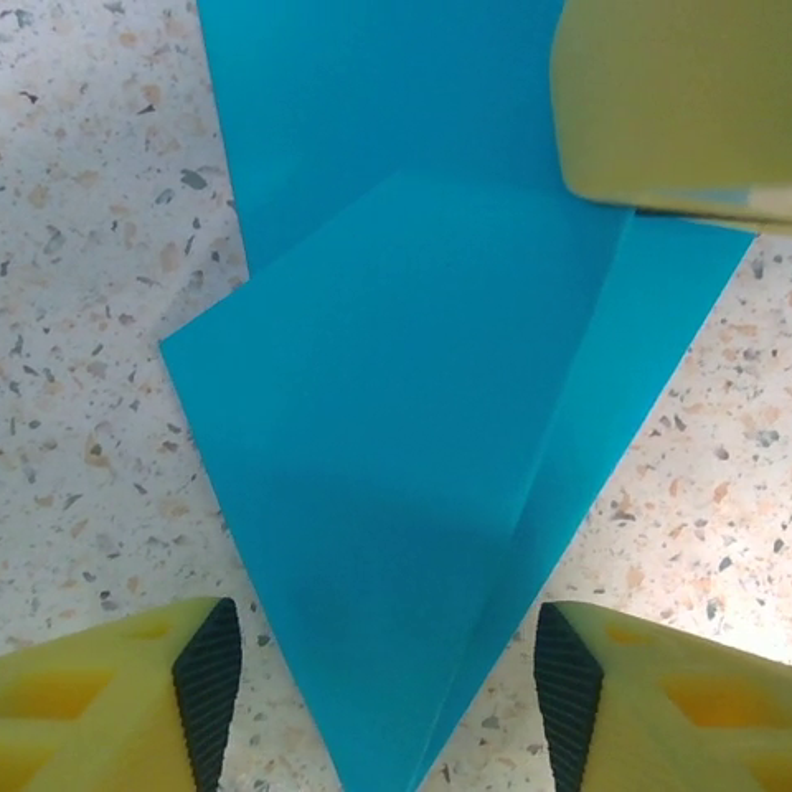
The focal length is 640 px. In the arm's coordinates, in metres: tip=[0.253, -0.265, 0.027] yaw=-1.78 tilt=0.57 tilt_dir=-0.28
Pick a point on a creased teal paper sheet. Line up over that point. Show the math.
Creased teal paper sheet: pixel (395, 429)
Going straight down, the gripper lands at: (383, 610)
Offset right in the image ≈ 0.002 m
Offset up in the image ≈ 0.030 m
Image right, in the arm's axes = (cos(yaw), sin(yaw)) = (cos(-1.78), sin(-1.78)) = (-0.208, -0.978)
Image up, in the arm's axes = (-sin(yaw), cos(yaw)) = (0.978, -0.208)
Move = offset right · image right + offset up · image up = 0.002 · (-0.208, -0.978) + 0.030 · (0.978, -0.208) = (0.029, -0.008) m
Target = tip + move = (0.253, -0.265) + (0.029, -0.008) = (0.282, -0.273) m
Distance to move = √(0.029² + (-0.008)²) = 0.030 m
Lined up before the move (within 0.02 m)? 0.030 ≥ 0.02, so no
